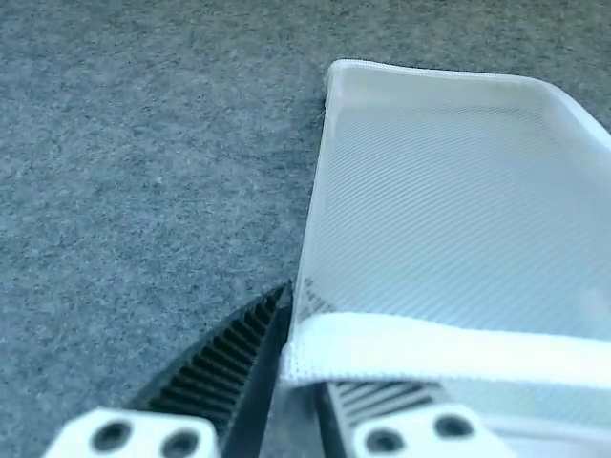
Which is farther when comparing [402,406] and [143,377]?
[143,377]

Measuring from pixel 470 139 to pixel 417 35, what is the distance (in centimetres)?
11.2

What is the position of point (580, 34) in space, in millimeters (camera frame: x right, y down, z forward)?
(188, -132, 293)

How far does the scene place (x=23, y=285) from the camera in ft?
0.727

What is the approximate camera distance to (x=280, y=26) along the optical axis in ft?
1.032

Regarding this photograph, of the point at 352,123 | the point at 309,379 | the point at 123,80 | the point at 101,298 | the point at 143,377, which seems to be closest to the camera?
the point at 309,379

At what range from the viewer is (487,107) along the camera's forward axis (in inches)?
9.58

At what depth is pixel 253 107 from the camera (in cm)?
27.5

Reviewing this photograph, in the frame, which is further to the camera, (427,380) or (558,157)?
(558,157)

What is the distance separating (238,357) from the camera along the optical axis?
0.103 metres

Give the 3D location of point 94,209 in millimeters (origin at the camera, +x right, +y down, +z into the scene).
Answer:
(-119, -11, 243)

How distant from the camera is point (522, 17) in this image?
0.305 metres

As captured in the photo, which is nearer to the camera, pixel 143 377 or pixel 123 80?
pixel 143 377

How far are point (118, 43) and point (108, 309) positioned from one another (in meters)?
0.209

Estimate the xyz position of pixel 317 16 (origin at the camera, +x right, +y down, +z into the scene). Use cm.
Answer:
(0.9, -15.5, 31.8)

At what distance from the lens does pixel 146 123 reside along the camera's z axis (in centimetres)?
27.4

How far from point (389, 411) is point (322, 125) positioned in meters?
0.205

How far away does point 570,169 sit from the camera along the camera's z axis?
22.0 centimetres

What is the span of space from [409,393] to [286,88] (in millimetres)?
233

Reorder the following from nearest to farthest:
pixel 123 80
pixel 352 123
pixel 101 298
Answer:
pixel 101 298, pixel 352 123, pixel 123 80

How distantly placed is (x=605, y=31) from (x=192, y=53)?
0.939ft

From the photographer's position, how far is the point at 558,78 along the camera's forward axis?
0.273 metres

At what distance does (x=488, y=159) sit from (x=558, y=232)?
49mm
